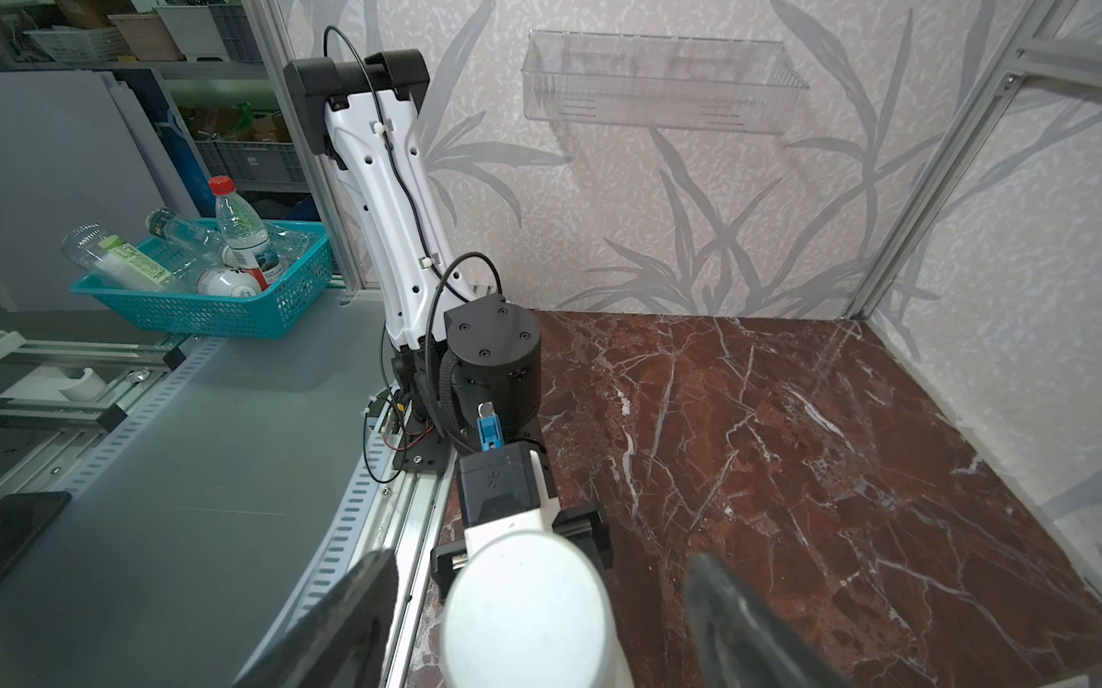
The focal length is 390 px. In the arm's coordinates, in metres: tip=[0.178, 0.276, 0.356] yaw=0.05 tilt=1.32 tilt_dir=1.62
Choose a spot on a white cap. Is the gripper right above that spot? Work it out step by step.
White cap: pixel (530, 629)
Where the gripper would land: (541, 568)
Error right in the image ≈ -0.003 m
Error up in the image ≈ -0.012 m
Image right, in the arm's axes = (cos(yaw), sin(yaw)) = (cos(0.05), sin(0.05)) = (0.999, 0.050)
Image up, in the arm's axes = (-sin(yaw), cos(yaw)) = (-0.050, 0.999)
Move = error right × image right + error up × image up = -0.003 × (0.999, 0.050) + (-0.012) × (-0.050, 0.999) = (-0.002, -0.012) m
New position = tip + move = (0.178, 0.276) + (-0.002, -0.012) = (0.176, 0.264) m
Distance to move = √((-0.002)² + (-0.012)²) = 0.012 m
Lined up (within 0.02 m)? 0.012 < 0.02, so yes
